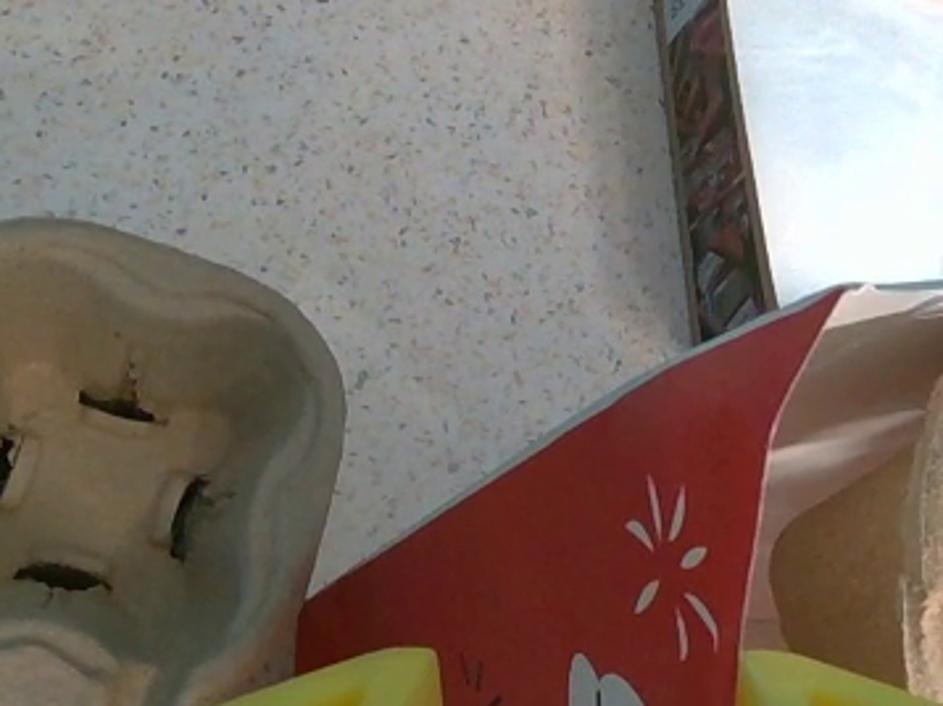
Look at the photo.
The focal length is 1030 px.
Input: How far must I push the gripper forward so the fingertips line up with the bag at pixel (609, 565)?
(1) 67 millimeters
(2) 38 millimeters
(3) 213 millimeters
(4) 120 millimeters
Output: 2
Input: What's the horizontal offset of the bag at pixel (609, 565) from the tool tip in this view? Roughly is fine.
Output: 3 millimeters to the right
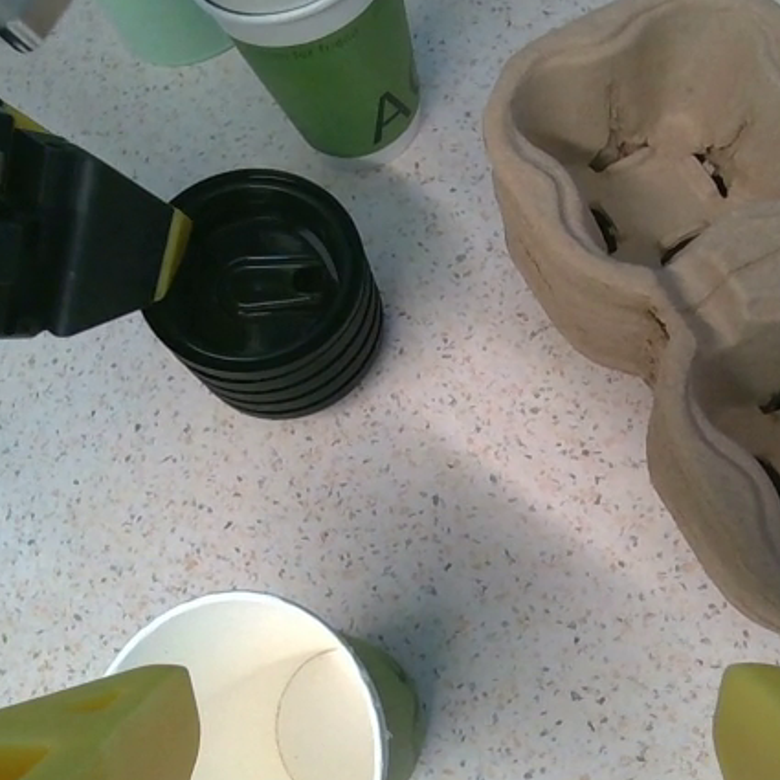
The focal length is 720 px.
Input: How far must I push the gripper forward so the fingertips line up with the cup at pixel (334, 78)?
(1) 528 millimeters
(2) 138 millimeters
(3) 71 millimeters
(4) 270 millimeters
Output: 4
Input: What's the horizontal offset of the cup at pixel (334, 78) from the tool tip in this view?
(1) 49 millimeters to the left
(2) 49 millimeters to the right
Output: 1
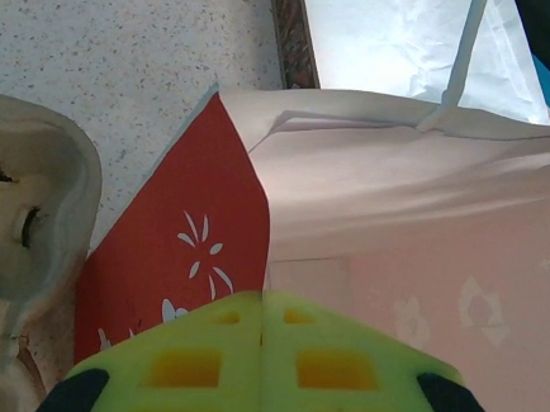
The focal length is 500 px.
Input: How far must I push the gripper forward so the fingertips line up with the flat folded bag at pixel (394, 10)?
(1) 116 millimeters
(2) 215 millimeters
(3) 399 millimeters
(4) 63 millimeters
Output: 3
Input: What's the horizontal offset of the flat folded bag at pixel (394, 10) from the tool tip in this view?
(1) 123 millimeters to the left
(2) 123 millimeters to the right
Output: 2
